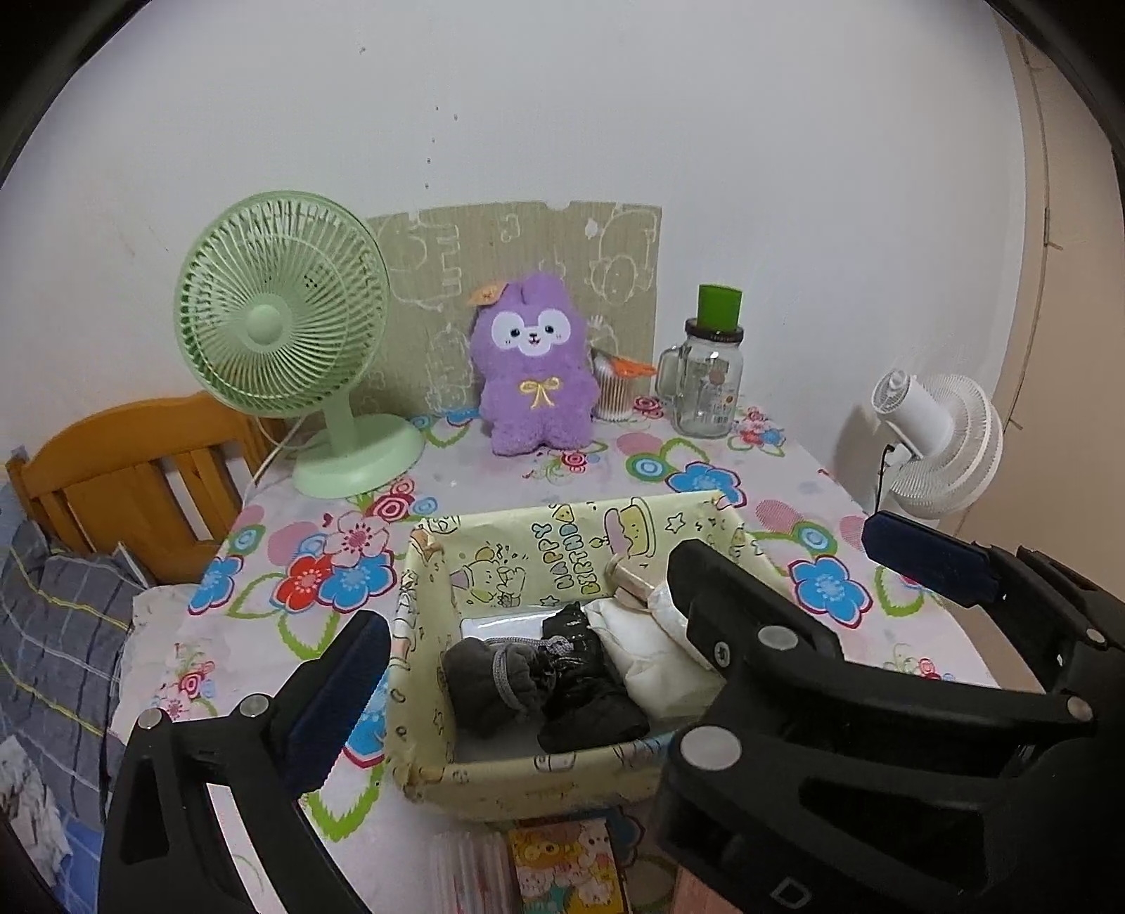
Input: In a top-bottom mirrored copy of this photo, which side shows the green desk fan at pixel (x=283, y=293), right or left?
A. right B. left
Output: B
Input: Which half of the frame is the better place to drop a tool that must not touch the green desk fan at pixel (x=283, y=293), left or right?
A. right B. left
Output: A
